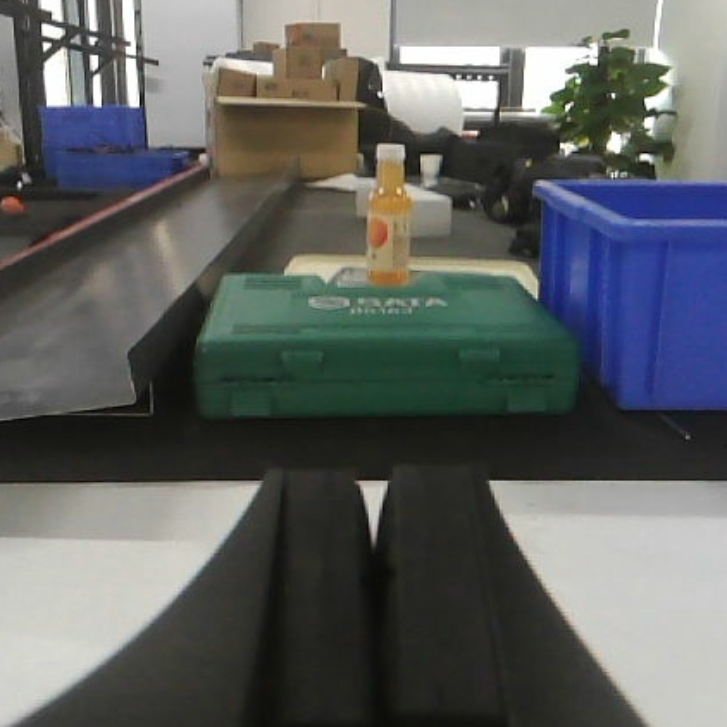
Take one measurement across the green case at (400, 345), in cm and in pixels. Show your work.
True size: about 33.1 cm
Opposite edges: (197, 345), (576, 345)
Apparent size = 576 - 197 = 379 px
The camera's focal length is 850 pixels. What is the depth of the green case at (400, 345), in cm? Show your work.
Distance = focal length * true size / apparent size = 850 * 33.1 / 379 = 74.2 cm
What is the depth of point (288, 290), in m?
0.90
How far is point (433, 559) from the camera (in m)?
0.09
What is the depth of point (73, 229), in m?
1.45
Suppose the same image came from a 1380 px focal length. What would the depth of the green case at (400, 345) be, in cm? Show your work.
Distance = focal length * true size / apparent size = 1380 * 33.1 / 379 = 120.5 cm
